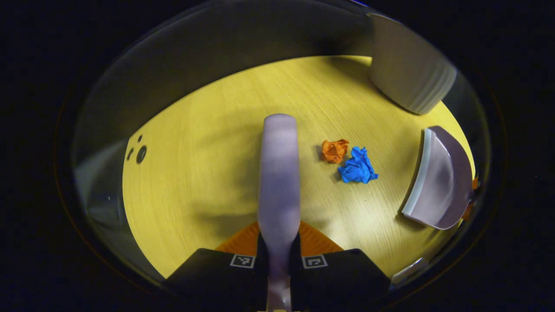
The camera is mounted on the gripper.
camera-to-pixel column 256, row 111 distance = 8.5 inches
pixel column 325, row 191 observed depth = 6.3 inches
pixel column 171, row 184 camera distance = 7.3 inches
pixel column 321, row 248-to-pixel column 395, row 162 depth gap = 3.1 inches
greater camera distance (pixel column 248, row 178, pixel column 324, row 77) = pixel column 324, row 77
